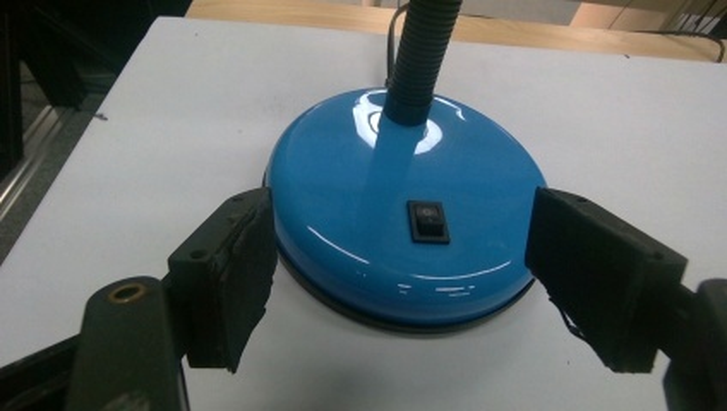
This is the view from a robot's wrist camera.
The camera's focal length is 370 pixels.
<question>What depth does the camera see the small black rocker switch at pixel (x=427, y=221) at?</question>
<answer>The small black rocker switch at pixel (x=427, y=221) appears at a camera distance of 0.152 meters.</answer>
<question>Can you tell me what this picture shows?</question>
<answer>A dark two-fingered gripper is positioned around the round, glossy blue base of what looks like a desk lamp, standing on a pale tabletop.</answer>
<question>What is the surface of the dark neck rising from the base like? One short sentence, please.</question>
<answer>It is ribbed, with rings running around it.</answer>
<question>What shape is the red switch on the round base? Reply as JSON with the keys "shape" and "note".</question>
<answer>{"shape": "rectangular", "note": "The switch is black, not red."}</answer>
